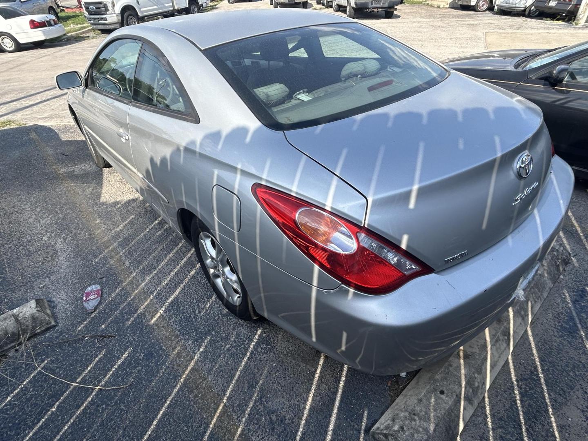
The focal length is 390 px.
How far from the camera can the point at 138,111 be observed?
262 cm

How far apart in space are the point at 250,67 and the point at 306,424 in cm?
186

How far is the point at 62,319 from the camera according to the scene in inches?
100

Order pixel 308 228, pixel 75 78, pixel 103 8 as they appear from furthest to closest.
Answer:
pixel 103 8 > pixel 75 78 > pixel 308 228

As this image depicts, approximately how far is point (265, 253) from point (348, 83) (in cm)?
112

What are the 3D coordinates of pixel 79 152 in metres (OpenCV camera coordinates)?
(-2.79, -0.89, 5.07)

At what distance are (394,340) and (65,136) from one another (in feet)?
18.9

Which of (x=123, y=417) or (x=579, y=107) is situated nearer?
(x=123, y=417)

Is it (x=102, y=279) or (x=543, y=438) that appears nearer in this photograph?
(x=543, y=438)

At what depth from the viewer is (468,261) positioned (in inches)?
61.9

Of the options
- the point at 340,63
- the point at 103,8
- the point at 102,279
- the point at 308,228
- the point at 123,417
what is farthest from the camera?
the point at 103,8

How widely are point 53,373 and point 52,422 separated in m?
0.33

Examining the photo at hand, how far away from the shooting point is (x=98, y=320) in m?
2.52

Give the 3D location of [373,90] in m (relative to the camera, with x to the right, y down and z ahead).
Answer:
(0.43, -0.71, 2.12)

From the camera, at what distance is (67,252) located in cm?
318

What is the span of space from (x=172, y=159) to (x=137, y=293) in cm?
105

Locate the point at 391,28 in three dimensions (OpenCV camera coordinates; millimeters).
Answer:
(3111, -6137, 12461)

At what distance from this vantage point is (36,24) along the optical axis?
1253 centimetres

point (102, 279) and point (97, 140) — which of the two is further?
point (97, 140)

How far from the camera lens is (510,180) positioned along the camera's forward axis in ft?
5.33

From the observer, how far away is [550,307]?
2.40 m

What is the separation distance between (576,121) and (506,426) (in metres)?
2.73

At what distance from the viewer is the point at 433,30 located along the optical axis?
460 inches
